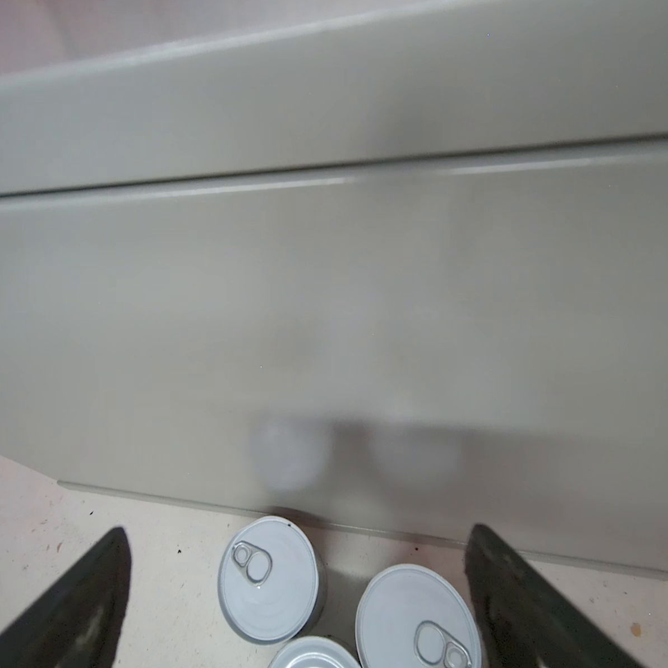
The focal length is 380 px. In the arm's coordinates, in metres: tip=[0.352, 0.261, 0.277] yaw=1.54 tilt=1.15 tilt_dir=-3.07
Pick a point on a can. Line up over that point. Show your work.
Can: pixel (270, 575)
Where the gripper would land: (357, 617)
Gap right in the image ≈ -0.056 m
Gap up in the image ≈ 0.021 m
Image right, in the arm's axes = (cos(yaw), sin(yaw)) = (cos(1.54), sin(1.54)) = (0.031, 1.000)
Image up, in the arm's axes = (-sin(yaw), cos(yaw)) = (-1.000, 0.031)
Move = gap right × image right + gap up × image up = -0.056 × (0.031, 1.000) + 0.021 × (-1.000, 0.031) = (-0.023, -0.055) m
Goal = tip + move = (0.352, 0.261) + (-0.023, -0.055) = (0.329, 0.206) m
Length of the move = √((-0.023)² + (-0.055)²) = 0.060 m
Lined up before the move (within 0.02 m)? 0.060 ≥ 0.02, so no
